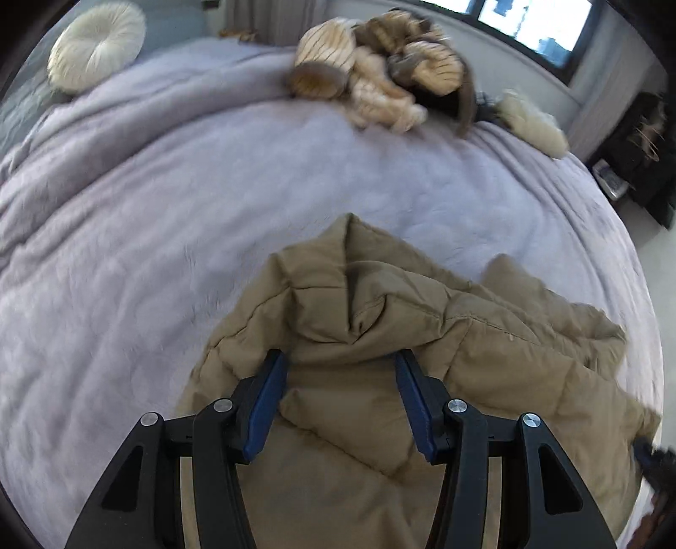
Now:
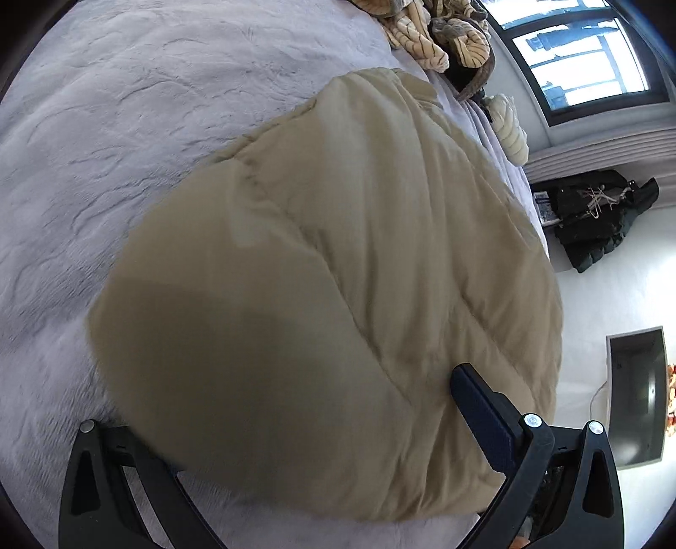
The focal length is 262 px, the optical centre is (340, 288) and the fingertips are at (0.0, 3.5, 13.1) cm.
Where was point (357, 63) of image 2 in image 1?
[296, 217]
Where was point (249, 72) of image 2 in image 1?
[193, 320]
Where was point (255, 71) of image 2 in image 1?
[198, 314]
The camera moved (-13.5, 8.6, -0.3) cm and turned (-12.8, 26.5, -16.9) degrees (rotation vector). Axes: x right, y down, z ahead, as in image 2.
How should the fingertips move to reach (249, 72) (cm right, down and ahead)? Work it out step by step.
In image 1: (193, 320)
Lens distortion: noticeable, but triangulation still works here
Without the rotation = (193, 320) rotated by (12.8, -26.5, 16.9) degrees = (-46, 167)
Shift in x = -46 - 249 = -295 px
Pixels from centre = -46 - 340 = -386 px
Depth = (focal length · move right - pixels from centre · move ahead) / shift = (262 · (-13.5) - (-386) · (-0.3)) / (-295) = (-3537 - 115.8) / (-295) = -3652.8 / (-295) = 12.4 cm
Right of the camera ≈ -6.2 cm
Down from the camera ≈ -14.7 cm
Offset = (right, down, depth) - fingertips = (-6.2, -14.7, 12.4) - (0.0, 3.5, 13.1) = (-6.2, -18.2, -0.7) cm
Between the fingers? no
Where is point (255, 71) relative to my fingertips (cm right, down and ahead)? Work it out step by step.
In image 1: (198, 314)
Lens distortion: noticeable, but triangulation still works here
Without the rotation = (198, 314) rotated by (12.8, -26.5, 16.9) degrees = (-32, 161)
Shift in x = -32 - 255 = -287 px
Pixels from centre = -32 - 340 = -372 px
Depth = (focal length · move right - pixels from centre · move ahead) / shift = (262 · (-13.5) - (-372) · (-0.3)) / (-287) = (-3537 - 111.6) / (-287) = -3648.6 / (-287) = 12.7 cm
Right of the camera ≈ -5.9 cm
Down from the camera ≈ -15.0 cm
Offset = (right, down, depth) - fingertips = (-5.9, -15.0, 12.7) - (0.0, 3.5, 13.1) = (-5.9, -18.5, -0.4) cm
Between the fingers? no
